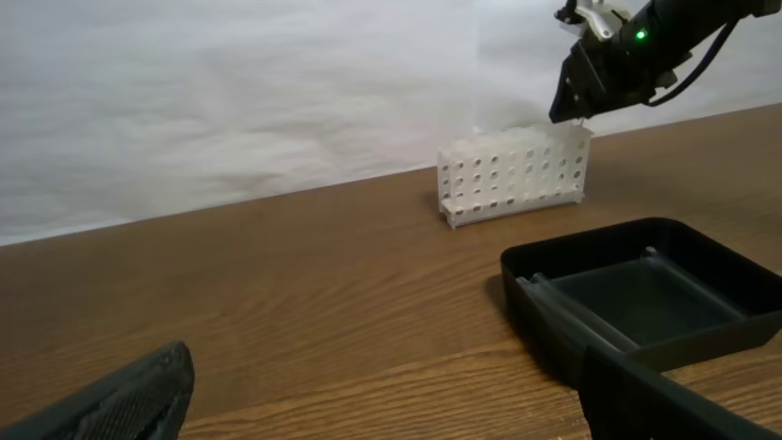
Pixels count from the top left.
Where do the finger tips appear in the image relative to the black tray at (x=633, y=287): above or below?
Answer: Below.
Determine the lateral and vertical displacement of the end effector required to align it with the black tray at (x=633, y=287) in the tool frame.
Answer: 0.214 m to the right; 0.140 m down.
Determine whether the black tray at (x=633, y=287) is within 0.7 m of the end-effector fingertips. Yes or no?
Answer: Yes.
